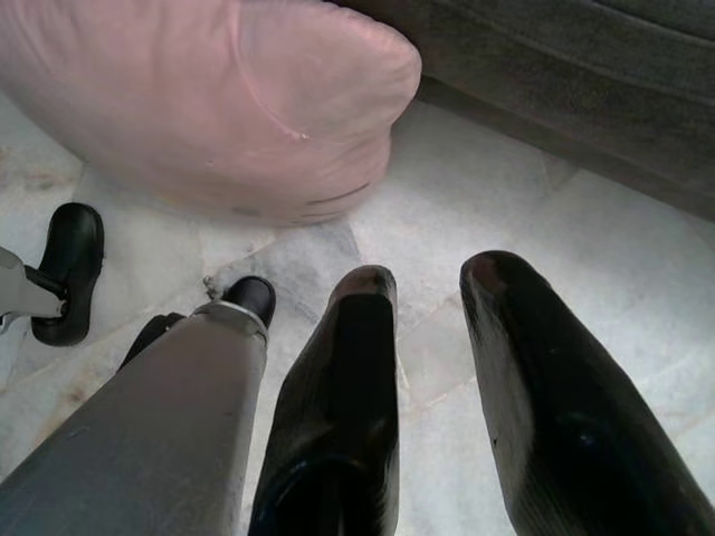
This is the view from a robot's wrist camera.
Q: Would you say the surface at 284,191 or the pillow at pixel 213,101 is farther from the camera?
A: the surface at 284,191
Q: Measure how far the surface at 495,216 and the pillow at pixel 213,101 are from each other. (Unit: cm)
A: about 42.9 centimetres
Q: Checking: how far is the surface at 97,95 from my camera right now in cm?
A: about 36.5 centimetres
Q: Give me the depth of the surface at 444,498. (Unit: cm)
A: about 64.3 centimetres
Q: Which is nearer to us in this shot, the surface at 437,271 or the surface at 616,82?
A: the surface at 616,82
